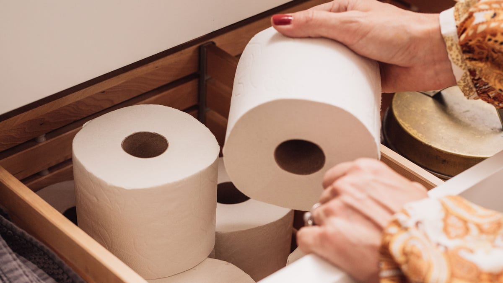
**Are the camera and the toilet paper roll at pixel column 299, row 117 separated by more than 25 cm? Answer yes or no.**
yes

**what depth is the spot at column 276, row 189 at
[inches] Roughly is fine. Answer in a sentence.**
Looking through the camera, the spot at column 276, row 189 is about 25 in away.

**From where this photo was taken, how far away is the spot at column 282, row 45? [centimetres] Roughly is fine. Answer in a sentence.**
The depth of the spot at column 282, row 45 is 60 cm.

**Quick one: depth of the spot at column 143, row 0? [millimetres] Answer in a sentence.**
The camera is separated from the spot at column 143, row 0 by 682 mm.

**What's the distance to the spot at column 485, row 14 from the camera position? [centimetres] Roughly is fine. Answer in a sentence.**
The spot at column 485, row 14 sits 59 cm from the camera.

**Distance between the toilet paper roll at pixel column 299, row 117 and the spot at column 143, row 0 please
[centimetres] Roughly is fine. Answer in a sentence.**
In the real scene, the toilet paper roll at pixel column 299, row 117 and the spot at column 143, row 0 are separated by 20 cm, point to point.

